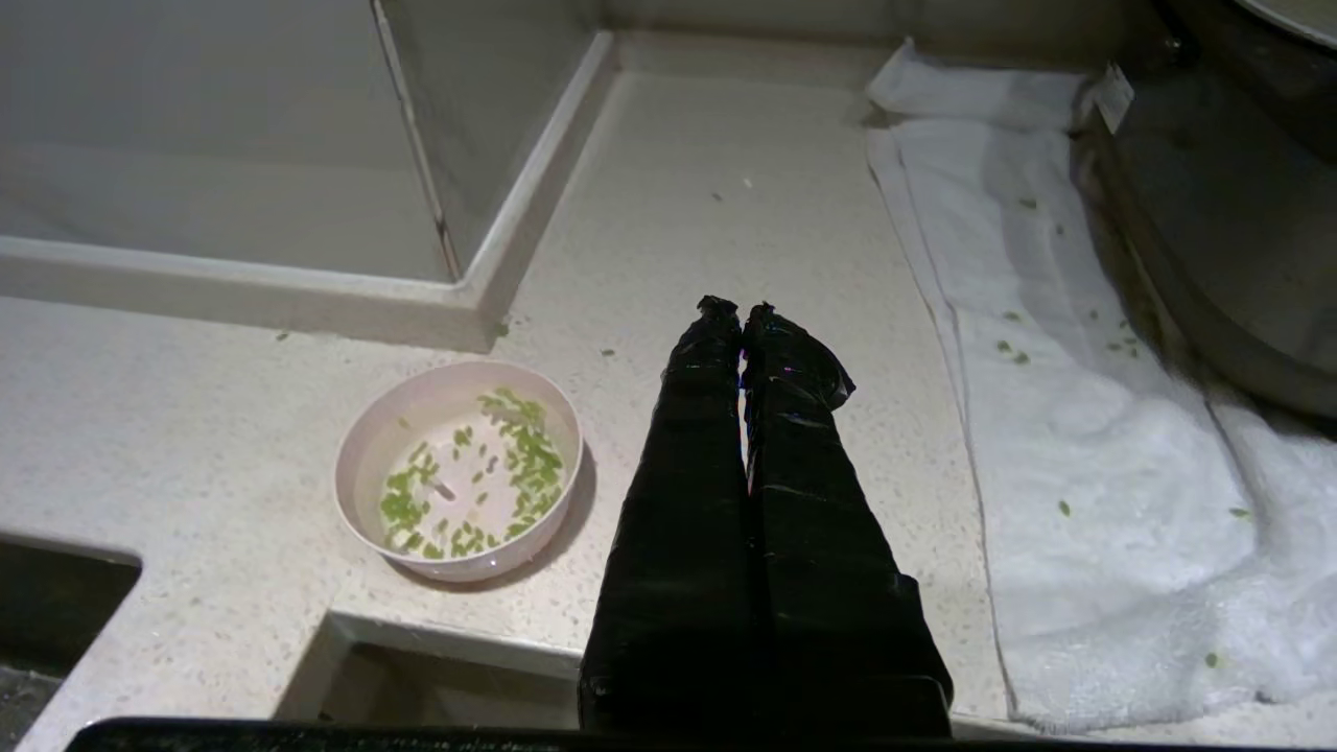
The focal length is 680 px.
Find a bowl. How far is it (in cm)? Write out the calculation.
Position in the image: (462, 450)
Edge pixels: (425, 575), (488, 362)
Span in pixels = √((488 - 425)² + (575 - 362)²) = 222 px
Actual span ≈ 11.8 cm
Depth = focal length · actual span / span in pixels = 680 · 11.8 / 222 = 36.1 cm
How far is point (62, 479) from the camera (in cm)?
37.3
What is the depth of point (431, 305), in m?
0.415
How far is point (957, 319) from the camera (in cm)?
45.8
